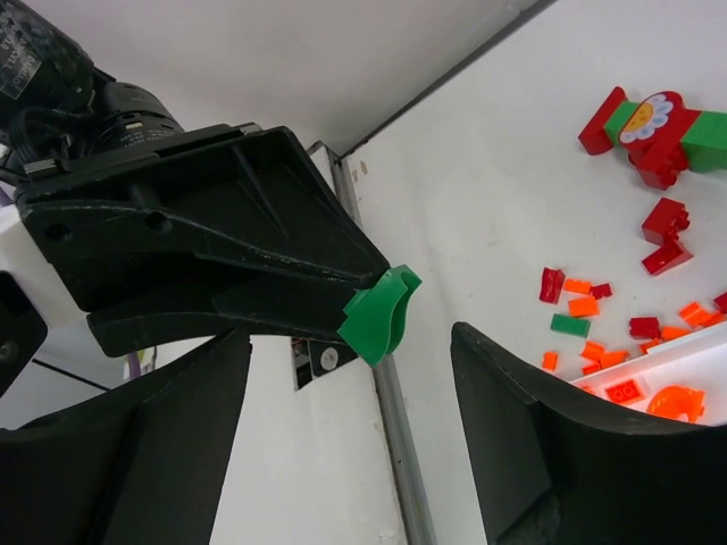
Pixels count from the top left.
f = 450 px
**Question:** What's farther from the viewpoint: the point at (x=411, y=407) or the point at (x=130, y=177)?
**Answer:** The farther one is the point at (x=411, y=407).

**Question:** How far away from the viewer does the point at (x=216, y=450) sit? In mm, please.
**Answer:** Roughly 115 millimetres.

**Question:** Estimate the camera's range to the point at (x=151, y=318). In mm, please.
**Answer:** The depth is 187 millimetres.

